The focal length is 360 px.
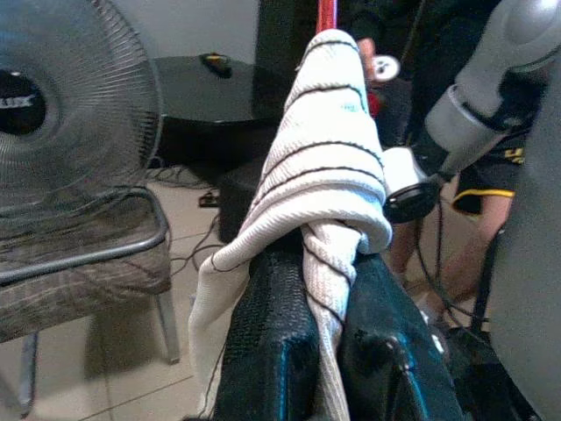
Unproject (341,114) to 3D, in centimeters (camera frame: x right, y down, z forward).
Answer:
(1.3, -2.2, 7.5)

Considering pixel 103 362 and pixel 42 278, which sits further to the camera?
pixel 103 362

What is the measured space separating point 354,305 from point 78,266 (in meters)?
0.81

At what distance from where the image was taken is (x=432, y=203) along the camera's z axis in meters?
0.38

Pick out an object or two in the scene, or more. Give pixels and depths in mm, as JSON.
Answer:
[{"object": "bunched waistband", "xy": [329, 132], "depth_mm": 72}]

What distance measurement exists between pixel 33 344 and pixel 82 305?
0.42m

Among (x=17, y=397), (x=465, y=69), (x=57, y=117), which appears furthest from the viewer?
(x=17, y=397)

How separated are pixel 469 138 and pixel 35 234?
86.6 centimetres

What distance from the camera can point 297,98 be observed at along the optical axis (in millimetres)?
83

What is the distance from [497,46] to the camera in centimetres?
26.8

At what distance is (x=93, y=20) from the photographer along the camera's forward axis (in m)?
0.57

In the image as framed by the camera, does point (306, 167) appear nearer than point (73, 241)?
Yes

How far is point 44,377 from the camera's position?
37.46 inches

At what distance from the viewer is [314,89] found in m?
0.08

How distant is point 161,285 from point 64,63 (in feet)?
1.57

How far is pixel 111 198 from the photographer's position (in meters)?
0.87

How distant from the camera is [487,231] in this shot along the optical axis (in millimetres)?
818

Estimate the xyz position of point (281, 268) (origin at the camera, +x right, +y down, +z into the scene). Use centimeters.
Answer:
(0.0, 1.0, 6.5)
